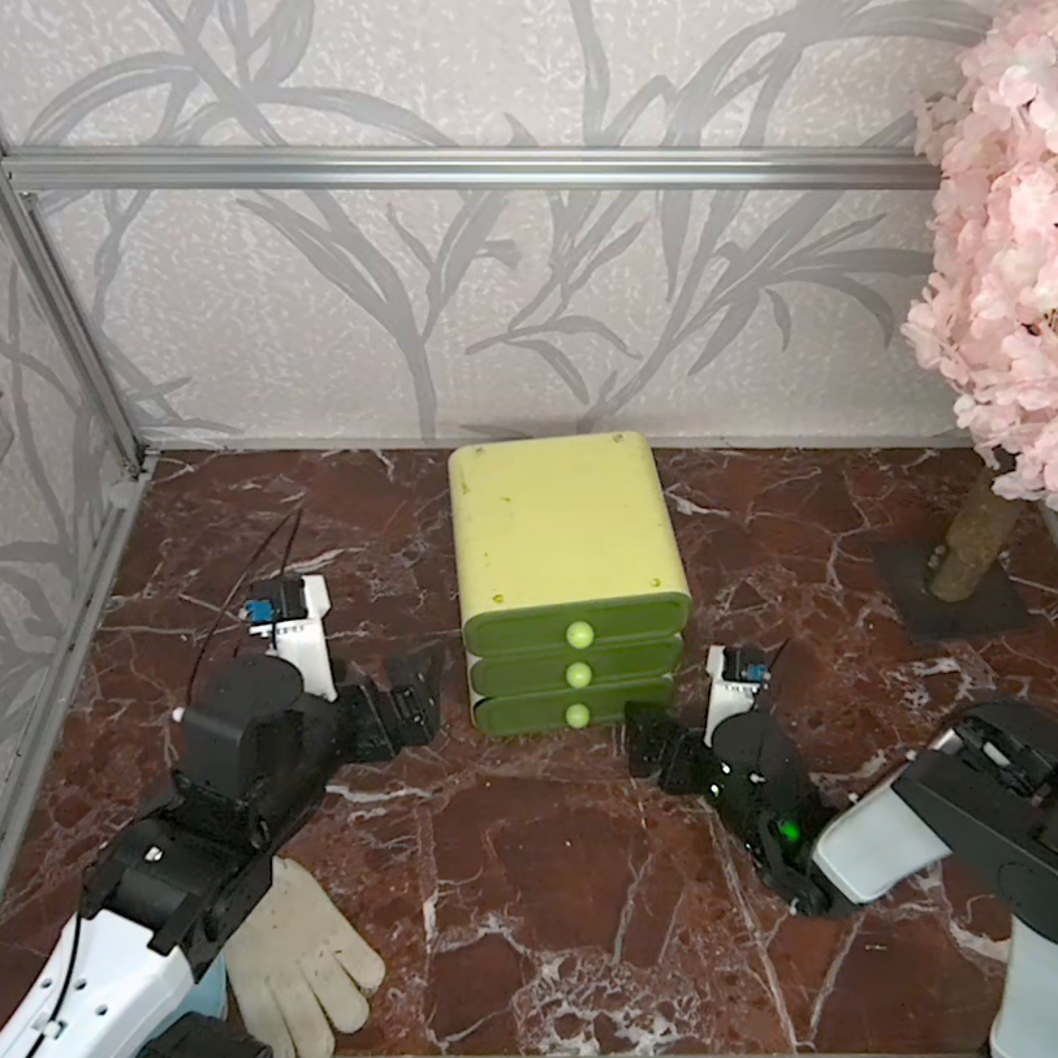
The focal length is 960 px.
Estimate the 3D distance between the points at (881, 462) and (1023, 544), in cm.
19.3
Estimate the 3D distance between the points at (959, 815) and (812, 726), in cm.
46.4
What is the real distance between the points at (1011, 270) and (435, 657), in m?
0.485
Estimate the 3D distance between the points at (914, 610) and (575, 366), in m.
0.491
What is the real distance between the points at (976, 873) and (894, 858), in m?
0.106
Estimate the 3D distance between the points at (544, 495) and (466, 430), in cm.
40.1
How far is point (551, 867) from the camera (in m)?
0.893
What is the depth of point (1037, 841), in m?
0.507
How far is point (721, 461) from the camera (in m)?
1.225
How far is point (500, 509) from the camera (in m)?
0.869
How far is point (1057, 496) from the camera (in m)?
0.868
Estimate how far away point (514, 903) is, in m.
0.869
